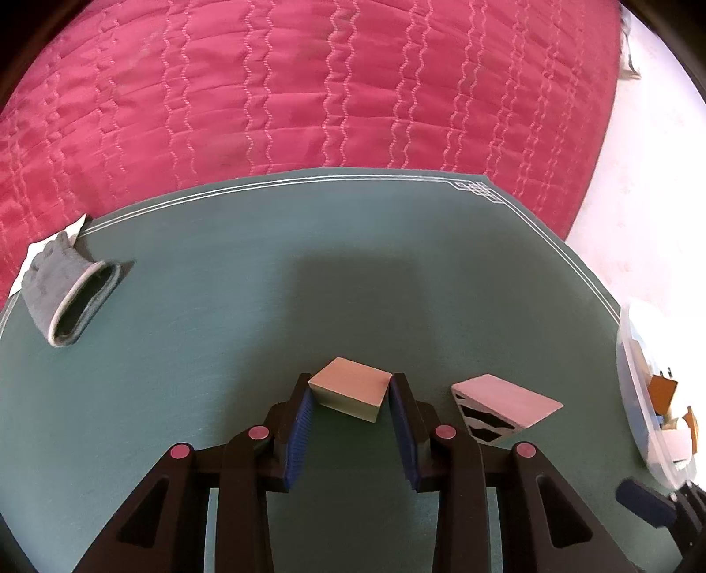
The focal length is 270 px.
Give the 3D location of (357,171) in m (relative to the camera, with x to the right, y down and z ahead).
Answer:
(0.005, -0.182, 0.327)

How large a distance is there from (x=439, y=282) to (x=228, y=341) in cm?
15.1

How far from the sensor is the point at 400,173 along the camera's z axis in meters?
0.34

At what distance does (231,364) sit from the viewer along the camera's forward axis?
0.445 feet

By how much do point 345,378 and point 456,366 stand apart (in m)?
0.07

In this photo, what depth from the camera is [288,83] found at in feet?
0.76

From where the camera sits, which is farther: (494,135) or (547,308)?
(494,135)

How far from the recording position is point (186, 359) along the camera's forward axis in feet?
0.43

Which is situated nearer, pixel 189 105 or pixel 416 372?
pixel 416 372

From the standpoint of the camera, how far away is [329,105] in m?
0.27

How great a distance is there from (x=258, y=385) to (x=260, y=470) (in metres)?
0.07

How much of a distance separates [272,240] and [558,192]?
676 millimetres

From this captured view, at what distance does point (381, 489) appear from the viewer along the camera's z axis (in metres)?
0.10

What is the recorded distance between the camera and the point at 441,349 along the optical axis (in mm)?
156

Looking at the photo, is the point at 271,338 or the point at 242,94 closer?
the point at 271,338

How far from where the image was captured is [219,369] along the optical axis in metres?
0.13

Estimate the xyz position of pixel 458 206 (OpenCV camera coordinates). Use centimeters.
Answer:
(12.5, -12.3, 29.2)

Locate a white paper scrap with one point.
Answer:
(32, 251)

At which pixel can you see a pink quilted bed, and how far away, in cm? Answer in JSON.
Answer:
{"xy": [309, 88], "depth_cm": 24.4}
